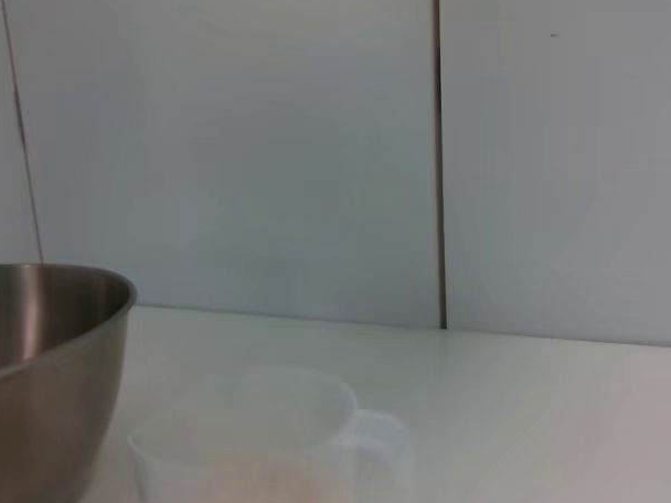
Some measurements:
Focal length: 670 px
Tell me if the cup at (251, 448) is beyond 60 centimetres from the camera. no
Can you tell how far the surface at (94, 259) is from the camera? It's roughly 63.3 centimetres from the lens.
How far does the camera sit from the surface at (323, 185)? Looks like 52.3 centimetres.
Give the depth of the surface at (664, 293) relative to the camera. About 45.2 centimetres.
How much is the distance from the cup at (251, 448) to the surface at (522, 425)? Straight line: 14.6 centimetres.
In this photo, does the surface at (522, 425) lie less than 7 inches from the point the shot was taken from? no
